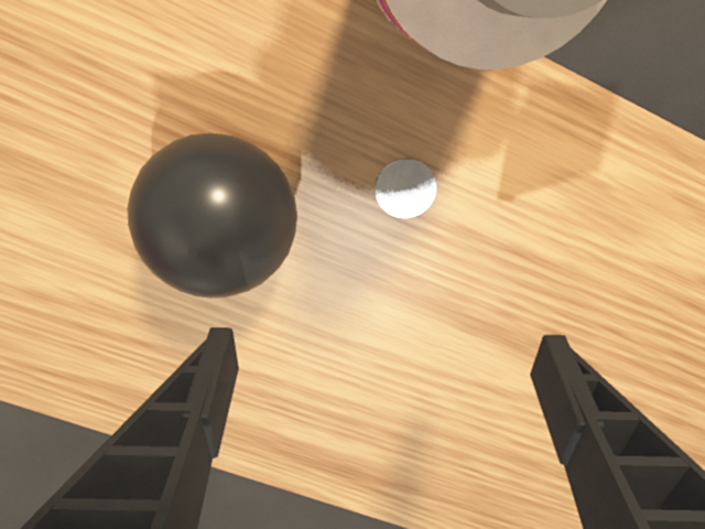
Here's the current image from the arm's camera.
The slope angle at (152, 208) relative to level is 36 deg.
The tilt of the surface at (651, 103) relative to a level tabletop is 0 deg.
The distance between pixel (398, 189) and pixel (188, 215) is 8.5 cm.
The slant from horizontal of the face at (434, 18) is 58 deg.
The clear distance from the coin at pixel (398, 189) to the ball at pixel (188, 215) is 3.4 cm.
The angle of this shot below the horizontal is 63 deg.
